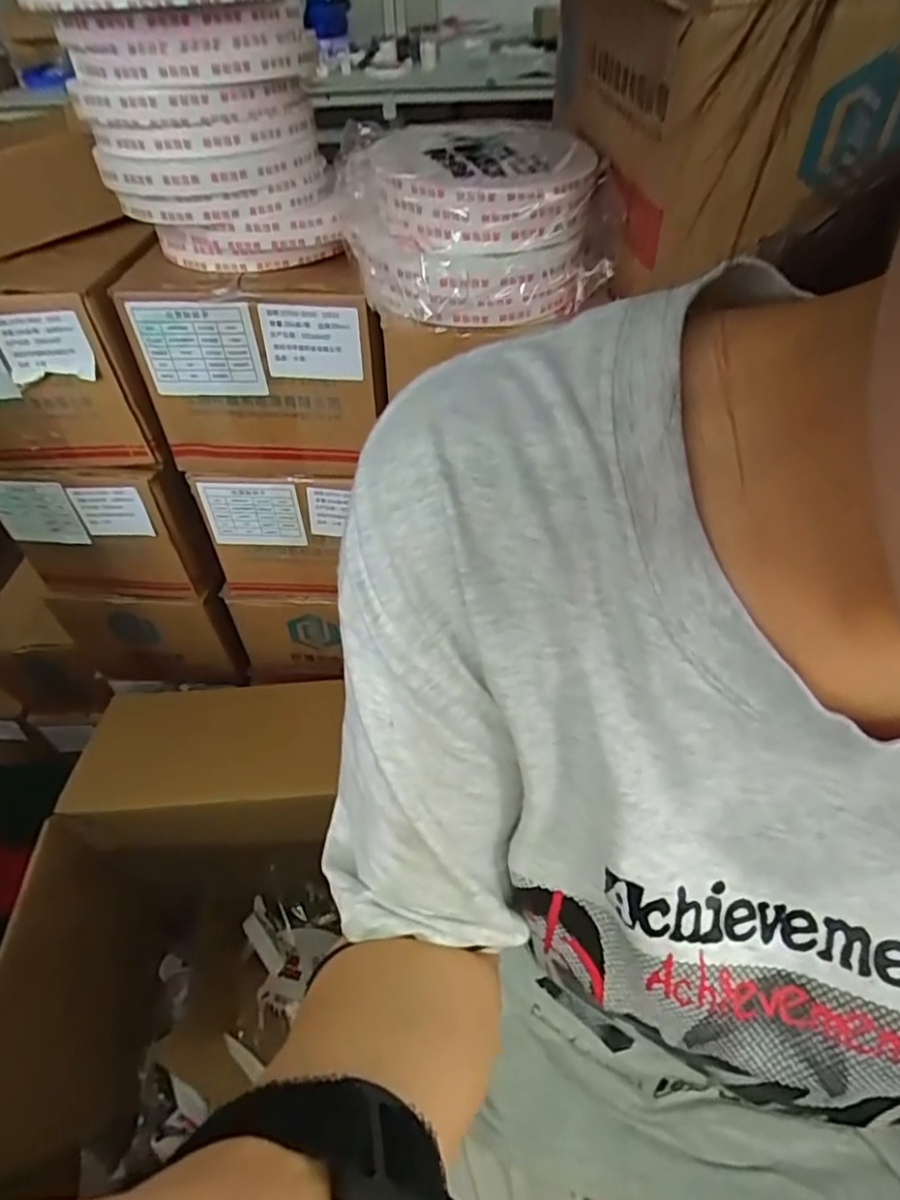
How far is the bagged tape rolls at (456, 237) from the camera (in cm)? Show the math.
Opposite edges: (335, 189), (595, 189)
Real span ≈ 20.2 cm
Span in the image = 595 − 335 = 260 px
Focal length ≈ 620 px
Depth = focal length × real span / span in the image = 620 × 20.2 / 260 = 48.2 cm
